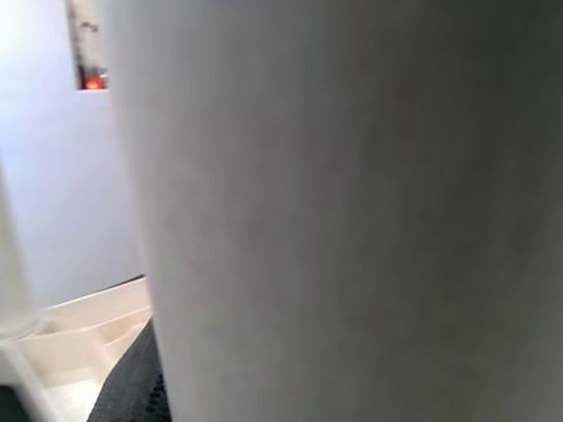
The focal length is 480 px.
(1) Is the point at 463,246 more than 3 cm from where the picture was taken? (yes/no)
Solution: Yes
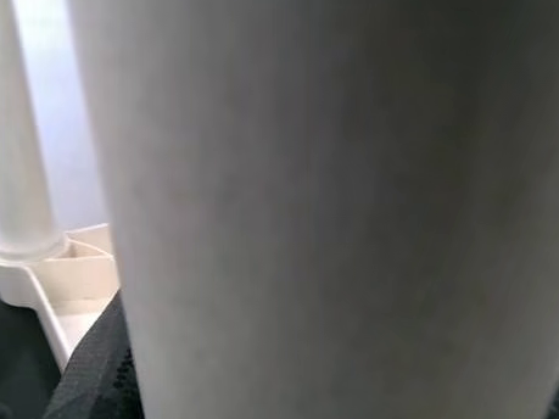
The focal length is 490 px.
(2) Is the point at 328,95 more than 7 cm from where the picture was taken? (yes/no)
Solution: No
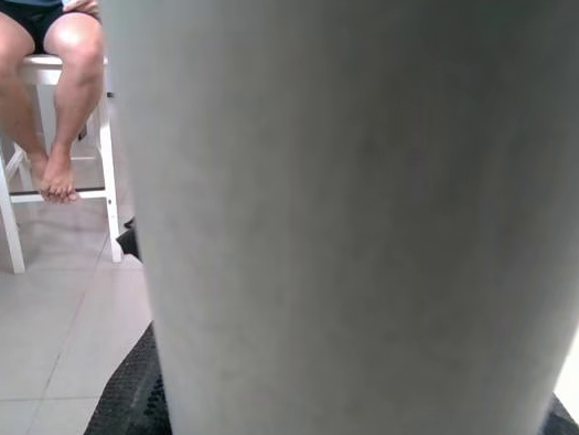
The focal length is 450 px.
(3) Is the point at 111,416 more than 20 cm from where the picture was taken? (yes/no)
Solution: No
